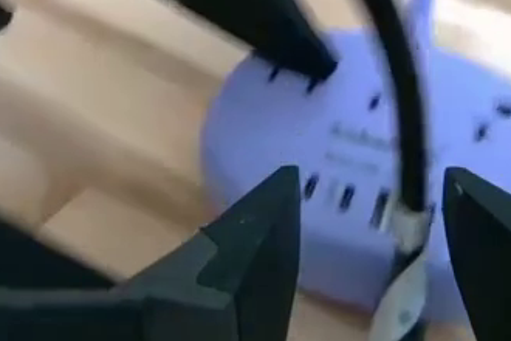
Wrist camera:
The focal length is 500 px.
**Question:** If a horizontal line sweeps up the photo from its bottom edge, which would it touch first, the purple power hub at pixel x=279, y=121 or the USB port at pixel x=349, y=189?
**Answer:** the USB port

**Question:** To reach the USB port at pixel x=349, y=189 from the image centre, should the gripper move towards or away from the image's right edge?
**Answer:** towards

